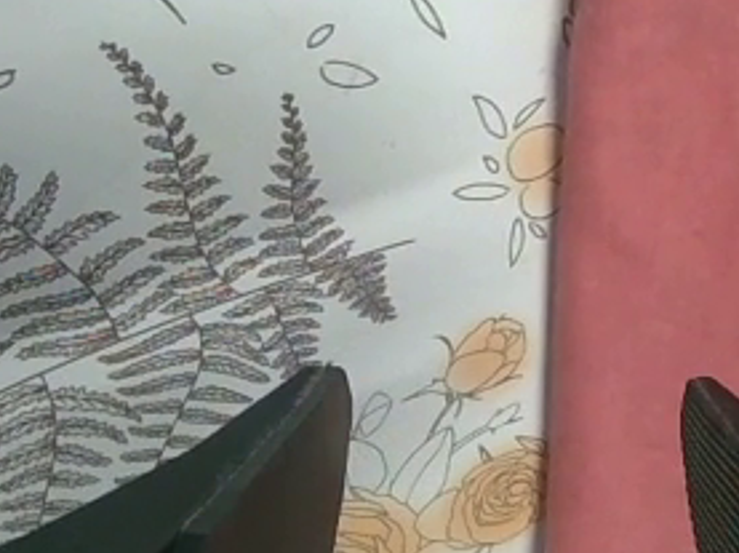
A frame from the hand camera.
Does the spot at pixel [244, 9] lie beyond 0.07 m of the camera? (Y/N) Y
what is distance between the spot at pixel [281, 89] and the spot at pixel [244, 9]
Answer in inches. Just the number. 0.6
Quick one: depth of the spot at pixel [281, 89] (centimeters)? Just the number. 16.9
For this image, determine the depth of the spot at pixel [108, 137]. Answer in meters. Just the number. 0.163
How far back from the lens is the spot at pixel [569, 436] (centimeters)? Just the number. 22.3
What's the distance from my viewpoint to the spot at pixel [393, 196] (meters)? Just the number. 0.185
